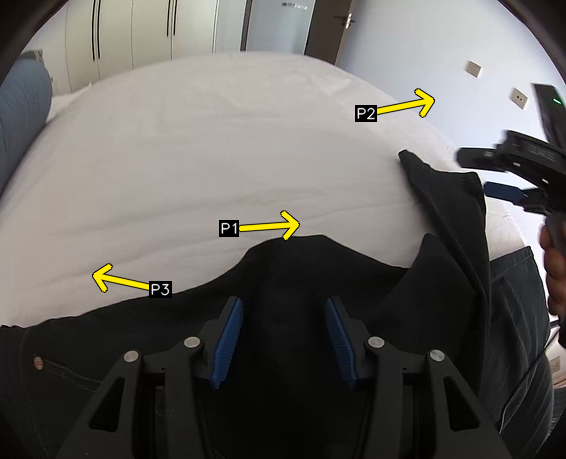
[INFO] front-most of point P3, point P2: point P3
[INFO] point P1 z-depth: 173 mm
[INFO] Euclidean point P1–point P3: 169 mm
